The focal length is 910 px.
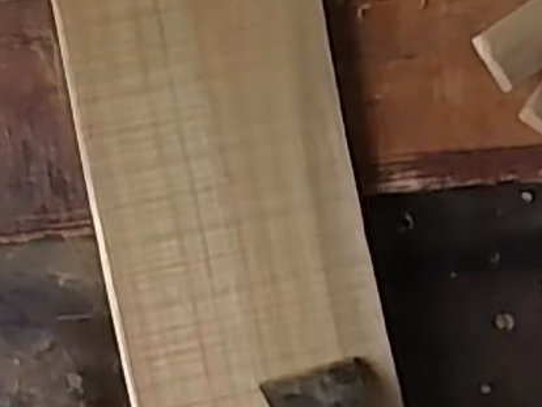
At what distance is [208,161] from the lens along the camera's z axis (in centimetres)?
50.2

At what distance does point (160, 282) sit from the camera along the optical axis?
1.615ft

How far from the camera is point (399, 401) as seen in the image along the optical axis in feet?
1.663

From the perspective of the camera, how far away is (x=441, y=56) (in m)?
0.548

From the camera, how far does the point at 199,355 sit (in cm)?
49.2

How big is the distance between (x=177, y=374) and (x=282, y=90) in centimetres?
16.7

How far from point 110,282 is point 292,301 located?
0.100 m

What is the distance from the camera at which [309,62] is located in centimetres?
51.6

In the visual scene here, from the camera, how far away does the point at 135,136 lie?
1.633ft

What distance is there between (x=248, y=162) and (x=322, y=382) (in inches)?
4.96

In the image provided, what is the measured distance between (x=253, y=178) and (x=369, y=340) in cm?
11.0

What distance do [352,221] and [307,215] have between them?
0.026m

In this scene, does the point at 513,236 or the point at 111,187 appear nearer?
the point at 111,187

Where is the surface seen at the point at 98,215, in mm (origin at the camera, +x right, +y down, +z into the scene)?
(-94, 6, 492)

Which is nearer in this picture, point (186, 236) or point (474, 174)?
point (186, 236)

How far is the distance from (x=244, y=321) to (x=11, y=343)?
0.134m

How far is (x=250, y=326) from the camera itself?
49.8cm

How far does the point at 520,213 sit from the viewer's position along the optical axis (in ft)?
1.862

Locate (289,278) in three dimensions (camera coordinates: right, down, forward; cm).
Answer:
(1.0, 4.1, 50.6)

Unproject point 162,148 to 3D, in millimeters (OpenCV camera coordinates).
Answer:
(-60, -30, 500)

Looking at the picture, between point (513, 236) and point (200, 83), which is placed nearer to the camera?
point (200, 83)
